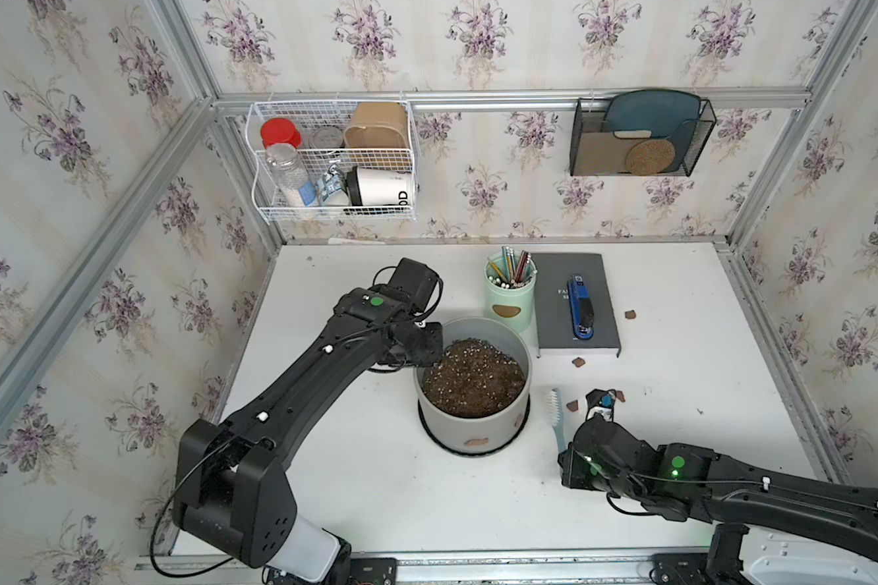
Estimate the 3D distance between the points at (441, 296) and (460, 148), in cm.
49.5
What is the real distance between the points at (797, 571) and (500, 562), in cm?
42.1
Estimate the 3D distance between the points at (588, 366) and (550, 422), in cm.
20.6
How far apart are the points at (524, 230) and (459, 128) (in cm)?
32.5
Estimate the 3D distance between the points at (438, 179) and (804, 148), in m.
0.801
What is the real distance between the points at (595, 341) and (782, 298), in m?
0.478
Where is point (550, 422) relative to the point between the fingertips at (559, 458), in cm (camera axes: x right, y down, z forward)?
-1.3, -5.0, 3.3
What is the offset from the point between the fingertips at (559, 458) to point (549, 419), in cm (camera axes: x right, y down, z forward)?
-1.4, -5.5, 3.4
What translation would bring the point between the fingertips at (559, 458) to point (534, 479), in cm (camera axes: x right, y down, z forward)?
-3.9, 5.5, 4.5
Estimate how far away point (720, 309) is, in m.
1.093
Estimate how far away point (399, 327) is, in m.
0.596
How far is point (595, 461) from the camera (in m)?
0.612
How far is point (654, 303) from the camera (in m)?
1.101
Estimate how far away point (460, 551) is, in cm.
78.3
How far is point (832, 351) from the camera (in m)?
0.962
